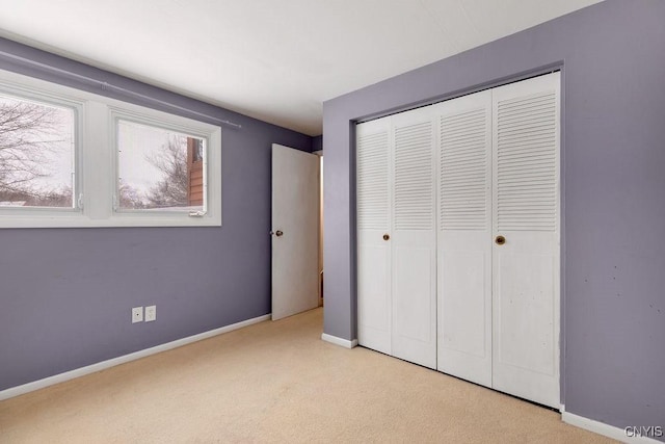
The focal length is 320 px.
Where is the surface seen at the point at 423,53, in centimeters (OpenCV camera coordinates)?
(61, -112, 212)

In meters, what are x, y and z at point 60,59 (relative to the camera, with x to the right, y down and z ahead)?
(-1.84, -1.10, 2.15)

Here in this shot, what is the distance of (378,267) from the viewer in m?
2.66

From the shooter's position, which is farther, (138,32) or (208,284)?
(208,284)

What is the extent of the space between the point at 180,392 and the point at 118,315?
34.0 inches

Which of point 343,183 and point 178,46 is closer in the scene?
point 178,46

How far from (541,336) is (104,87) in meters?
3.36

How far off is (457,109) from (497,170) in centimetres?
51

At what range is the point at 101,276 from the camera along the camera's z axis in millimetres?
2352

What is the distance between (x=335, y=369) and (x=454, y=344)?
34.4 inches

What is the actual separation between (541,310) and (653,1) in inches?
63.8

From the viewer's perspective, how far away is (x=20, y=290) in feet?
6.59

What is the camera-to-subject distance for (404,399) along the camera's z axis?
1947mm

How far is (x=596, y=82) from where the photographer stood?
1.62 meters

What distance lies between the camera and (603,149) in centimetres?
161

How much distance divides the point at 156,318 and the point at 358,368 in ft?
5.67

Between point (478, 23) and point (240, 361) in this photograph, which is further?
point (240, 361)

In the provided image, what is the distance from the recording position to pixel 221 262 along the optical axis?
124 inches

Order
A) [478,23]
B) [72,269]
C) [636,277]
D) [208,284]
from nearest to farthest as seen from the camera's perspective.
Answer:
[636,277], [478,23], [72,269], [208,284]

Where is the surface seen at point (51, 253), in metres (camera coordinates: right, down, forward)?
(-1.88, 0.21, 2.12)

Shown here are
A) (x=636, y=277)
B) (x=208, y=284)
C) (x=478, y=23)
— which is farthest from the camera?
(x=208, y=284)

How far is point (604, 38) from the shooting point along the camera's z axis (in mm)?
1605

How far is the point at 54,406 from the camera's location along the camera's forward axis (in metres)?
1.89
